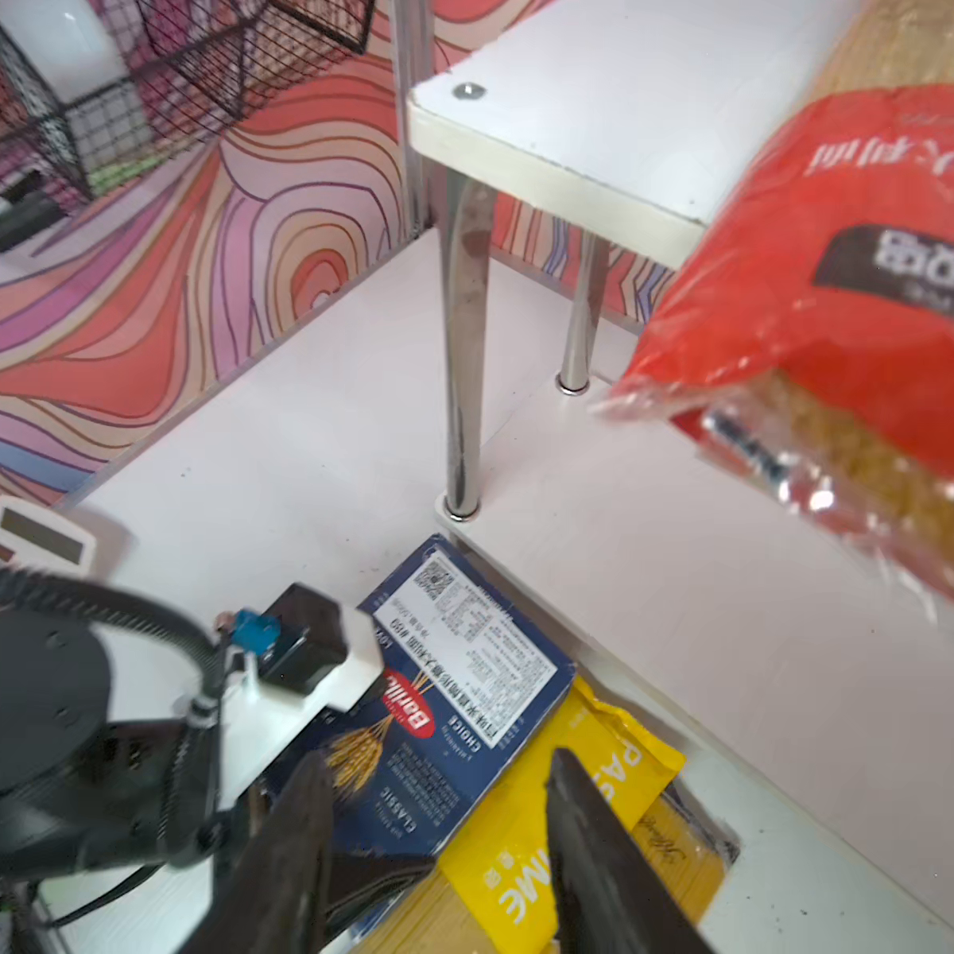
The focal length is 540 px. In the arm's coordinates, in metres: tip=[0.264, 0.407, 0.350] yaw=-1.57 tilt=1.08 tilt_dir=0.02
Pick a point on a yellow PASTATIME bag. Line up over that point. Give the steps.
Yellow PASTATIME bag: at (494, 862)
Going straight down, the gripper lands at: (449, 853)
Offset right in the image ~ 0.028 m
Offset up in the image ~ -0.003 m
Image right, in the arm's axes = (cos(yaw), sin(yaw)) = (cos(-1.57), sin(-1.57)) = (0.001, -1.000)
Image up, in the arm's axes = (-sin(yaw), cos(yaw)) = (1.000, 0.001)
Move = offset right * image right + offset up * image up = 0.028 * (0.001, -1.000) + (-0.003) * (1.000, 0.001) = (-0.003, -0.028) m
Target = tip + move = (0.264, 0.407) + (-0.003, -0.028) = (0.261, 0.379) m
Length of the move = sqrt((-0.003)**2 + (-0.028)**2) = 0.028 m
Lined up before the move (within 0.02 m)? 0.028 >= 0.02, so no
